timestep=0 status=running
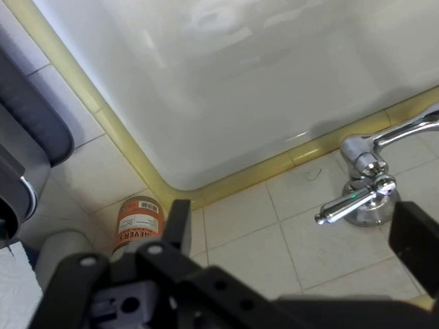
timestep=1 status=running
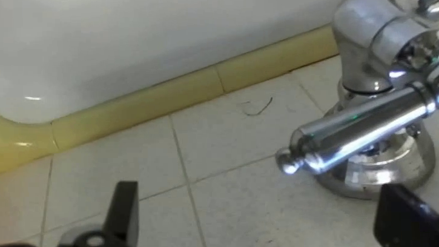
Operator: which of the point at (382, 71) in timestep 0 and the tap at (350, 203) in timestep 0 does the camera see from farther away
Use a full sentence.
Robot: Measured from the camera, the farther of the point at (382, 71) in timestep 0 and the tap at (350, 203) in timestep 0 is the point at (382, 71) in timestep 0.
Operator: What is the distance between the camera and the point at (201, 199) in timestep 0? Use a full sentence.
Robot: From where the picture was taken, the point at (201, 199) in timestep 0 is about 59.6 cm away.
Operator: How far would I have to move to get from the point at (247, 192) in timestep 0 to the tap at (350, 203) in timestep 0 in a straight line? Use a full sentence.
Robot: Between the point at (247, 192) in timestep 0 and the tap at (350, 203) in timestep 0, the distance is 23.6 cm.
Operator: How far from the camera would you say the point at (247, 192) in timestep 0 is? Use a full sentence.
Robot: The point at (247, 192) in timestep 0 sits 57.7 cm from the camera.
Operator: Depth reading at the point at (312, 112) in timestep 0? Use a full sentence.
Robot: From where the picture was taken, the point at (312, 112) in timestep 0 is about 56.7 cm away.
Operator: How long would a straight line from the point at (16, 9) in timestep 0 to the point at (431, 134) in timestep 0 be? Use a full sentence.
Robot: The distance separating the point at (16, 9) in timestep 0 and the point at (431, 134) in timestep 0 is roughly 53.0 cm.
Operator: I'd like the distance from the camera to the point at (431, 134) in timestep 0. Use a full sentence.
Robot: The camera is separated from the point at (431, 134) in timestep 0 by 50.4 cm.
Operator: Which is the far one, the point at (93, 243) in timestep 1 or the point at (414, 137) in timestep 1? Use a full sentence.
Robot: Of the point at (93, 243) in timestep 1 and the point at (414, 137) in timestep 1, the more remote from the camera is the point at (414, 137) in timestep 1.
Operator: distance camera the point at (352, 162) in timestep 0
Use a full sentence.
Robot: The point at (352, 162) in timestep 0 is at a depth of 39.6 cm.
